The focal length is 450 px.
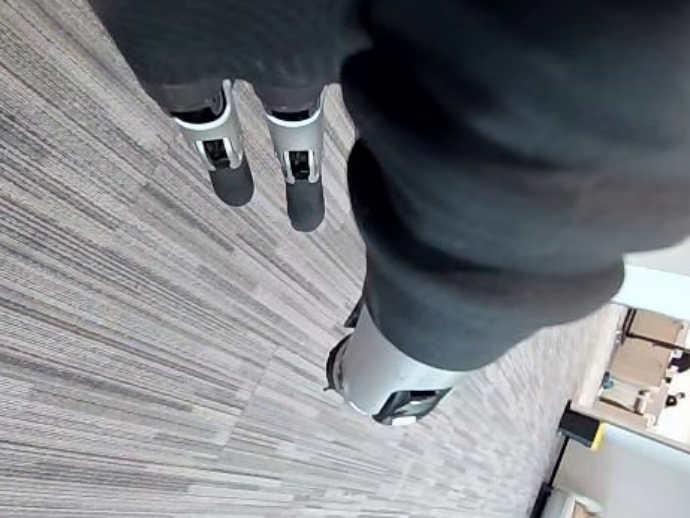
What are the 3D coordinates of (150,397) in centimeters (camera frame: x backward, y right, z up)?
(-83.2, -35.7, -25.6)

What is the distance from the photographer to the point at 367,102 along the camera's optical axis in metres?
0.067

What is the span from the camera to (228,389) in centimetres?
97.4

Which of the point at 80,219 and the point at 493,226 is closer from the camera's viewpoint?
the point at 493,226

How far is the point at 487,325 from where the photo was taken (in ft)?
0.277

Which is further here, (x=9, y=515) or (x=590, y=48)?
(x=9, y=515)

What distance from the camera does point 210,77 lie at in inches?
3.69

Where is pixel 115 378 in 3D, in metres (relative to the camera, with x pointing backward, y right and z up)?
(-0.770, -0.387, -0.203)

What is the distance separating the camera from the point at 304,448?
4.112 ft

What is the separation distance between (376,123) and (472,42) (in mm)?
17

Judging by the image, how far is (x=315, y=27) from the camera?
7.1cm

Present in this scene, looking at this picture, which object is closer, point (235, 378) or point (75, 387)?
point (75, 387)

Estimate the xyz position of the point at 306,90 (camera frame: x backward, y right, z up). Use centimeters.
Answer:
(-9.8, -0.8, 3.5)

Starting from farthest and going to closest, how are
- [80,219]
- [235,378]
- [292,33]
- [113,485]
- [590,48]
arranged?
[235,378] > [113,485] > [80,219] > [292,33] > [590,48]

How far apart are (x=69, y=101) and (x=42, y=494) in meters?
0.605

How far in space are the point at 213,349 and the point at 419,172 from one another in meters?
0.919

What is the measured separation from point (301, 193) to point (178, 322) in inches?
28.73

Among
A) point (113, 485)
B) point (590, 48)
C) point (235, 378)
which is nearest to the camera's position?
point (590, 48)

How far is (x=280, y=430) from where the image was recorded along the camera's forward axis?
3.782 ft

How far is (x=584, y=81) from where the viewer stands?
51mm

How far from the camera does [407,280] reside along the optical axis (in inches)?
3.10

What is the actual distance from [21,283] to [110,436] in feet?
1.039

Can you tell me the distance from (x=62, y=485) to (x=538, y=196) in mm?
922
